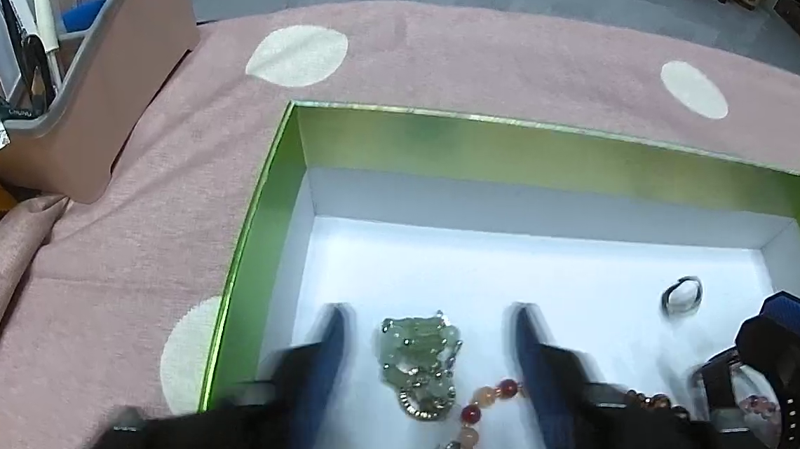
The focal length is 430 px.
Operator: The green-walled white-floored box at [568, 152] is where the carved pale-green jade pendant has to end up. Which way does it move, left or right?
Robot: Right
Operator: Considering only the vertical axis of the image, is the carved pale-green jade pendant down or up from the green-walled white-floored box at [568, 152]?
Robot: Down
Operator: Does the width of the carved pale-green jade pendant exceed 5 cm? Write 1 for yes and 0 for no.
Robot: 0
